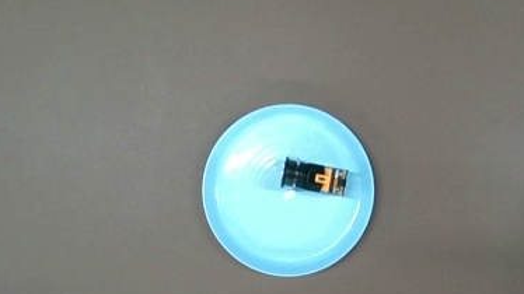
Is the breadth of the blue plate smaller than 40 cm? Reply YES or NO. YES.
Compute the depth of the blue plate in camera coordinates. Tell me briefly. Roughly 59.9 cm.
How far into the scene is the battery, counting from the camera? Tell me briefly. I'd estimate 56.7 cm.
